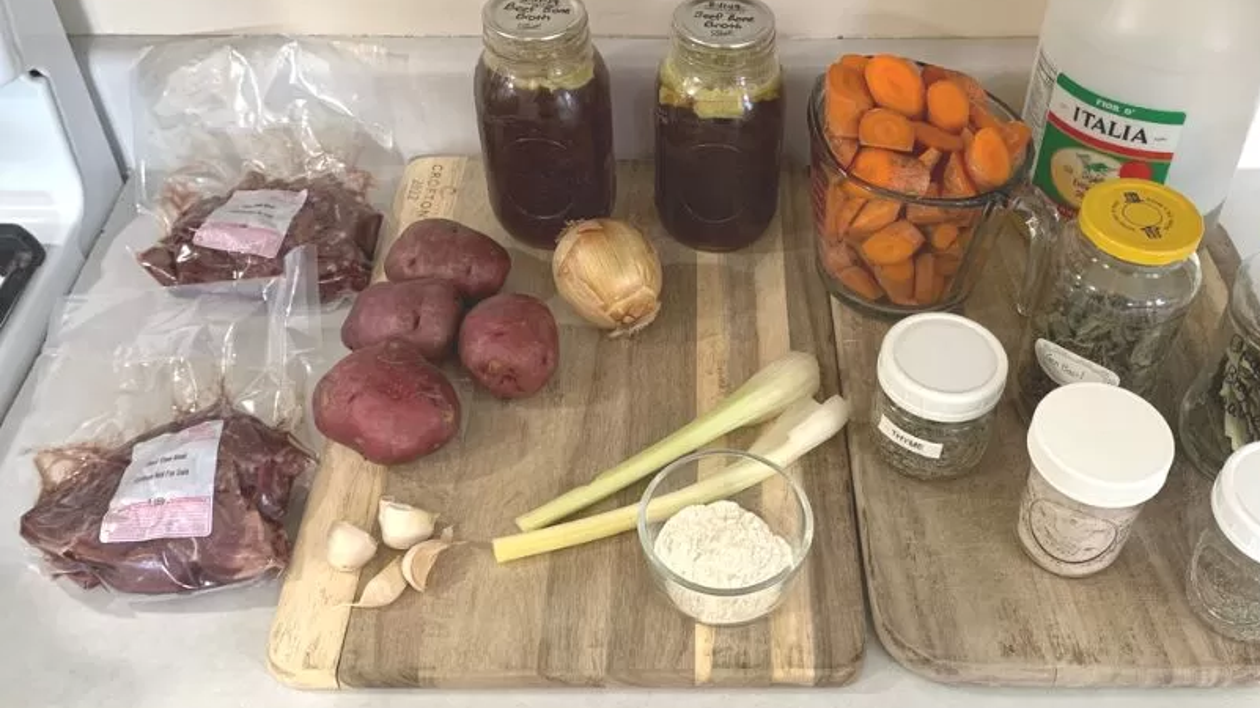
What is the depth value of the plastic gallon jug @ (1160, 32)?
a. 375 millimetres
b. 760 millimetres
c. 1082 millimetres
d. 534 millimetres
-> c.
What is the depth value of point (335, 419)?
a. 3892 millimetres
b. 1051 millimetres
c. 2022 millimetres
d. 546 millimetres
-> b.
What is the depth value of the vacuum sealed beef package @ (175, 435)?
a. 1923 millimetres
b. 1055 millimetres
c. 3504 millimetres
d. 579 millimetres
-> b.
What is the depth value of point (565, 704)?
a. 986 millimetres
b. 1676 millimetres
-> a.
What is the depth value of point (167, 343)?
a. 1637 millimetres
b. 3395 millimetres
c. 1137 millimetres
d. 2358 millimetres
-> c.
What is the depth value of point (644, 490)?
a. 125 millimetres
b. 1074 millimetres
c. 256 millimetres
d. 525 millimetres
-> b.
